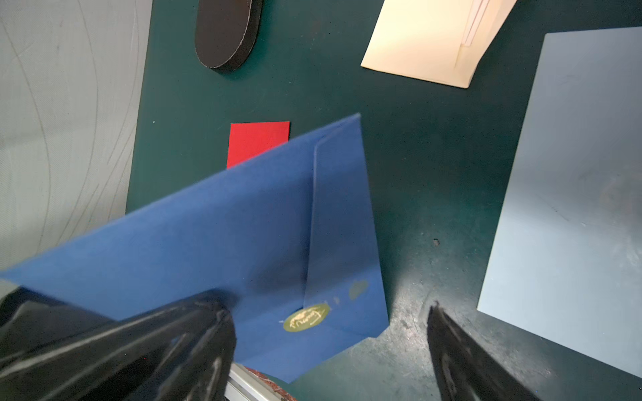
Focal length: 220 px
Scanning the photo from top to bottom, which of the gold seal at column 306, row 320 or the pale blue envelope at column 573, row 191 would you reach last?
the gold seal
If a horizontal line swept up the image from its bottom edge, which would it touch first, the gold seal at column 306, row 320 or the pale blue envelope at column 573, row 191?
the gold seal
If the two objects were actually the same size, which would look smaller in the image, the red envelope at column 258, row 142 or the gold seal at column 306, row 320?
the red envelope
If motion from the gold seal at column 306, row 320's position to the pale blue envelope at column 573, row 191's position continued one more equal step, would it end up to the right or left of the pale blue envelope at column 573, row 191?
right
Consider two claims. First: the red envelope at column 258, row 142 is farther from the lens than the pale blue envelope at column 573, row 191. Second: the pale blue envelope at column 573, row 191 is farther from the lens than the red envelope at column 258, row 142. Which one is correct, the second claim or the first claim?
the first claim
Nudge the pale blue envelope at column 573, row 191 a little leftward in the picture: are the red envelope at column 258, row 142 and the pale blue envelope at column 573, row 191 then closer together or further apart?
closer together
